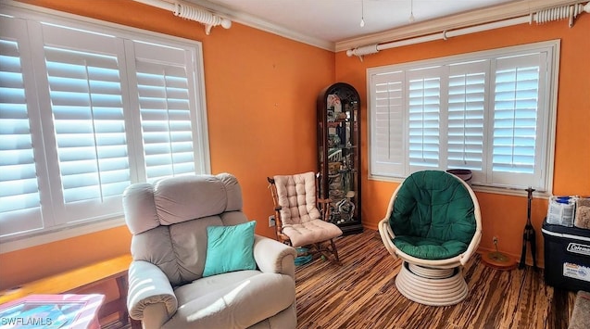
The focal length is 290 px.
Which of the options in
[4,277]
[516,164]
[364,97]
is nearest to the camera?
[4,277]

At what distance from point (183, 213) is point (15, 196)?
970 millimetres

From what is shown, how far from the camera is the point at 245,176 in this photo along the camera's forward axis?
121 inches

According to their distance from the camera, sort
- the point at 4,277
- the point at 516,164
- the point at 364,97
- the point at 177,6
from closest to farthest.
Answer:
the point at 4,277 < the point at 177,6 < the point at 516,164 < the point at 364,97

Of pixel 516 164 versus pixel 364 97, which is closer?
pixel 516 164

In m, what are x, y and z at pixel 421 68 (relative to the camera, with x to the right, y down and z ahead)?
(1.46, -1.11, 3.40)

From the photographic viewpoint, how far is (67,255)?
200 cm

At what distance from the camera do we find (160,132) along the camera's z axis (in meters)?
2.40

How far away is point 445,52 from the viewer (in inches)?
127

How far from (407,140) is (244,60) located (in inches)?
84.1

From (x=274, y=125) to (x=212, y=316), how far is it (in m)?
2.22

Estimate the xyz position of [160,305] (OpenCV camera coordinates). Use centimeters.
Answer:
(-67, 70, 147)

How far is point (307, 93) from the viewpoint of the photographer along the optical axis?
3731 mm

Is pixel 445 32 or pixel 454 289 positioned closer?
pixel 454 289

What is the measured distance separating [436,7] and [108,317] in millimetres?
3825

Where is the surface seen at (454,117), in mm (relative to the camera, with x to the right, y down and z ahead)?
(1739, -516, 3220)

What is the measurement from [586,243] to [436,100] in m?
1.82

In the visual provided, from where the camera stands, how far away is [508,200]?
301cm

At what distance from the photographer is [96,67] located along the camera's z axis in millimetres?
2050

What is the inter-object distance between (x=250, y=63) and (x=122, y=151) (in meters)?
1.51

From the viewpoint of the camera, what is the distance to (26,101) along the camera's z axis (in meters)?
1.79

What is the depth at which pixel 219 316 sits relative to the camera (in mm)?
1530

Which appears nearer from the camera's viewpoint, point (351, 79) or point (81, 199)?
point (81, 199)
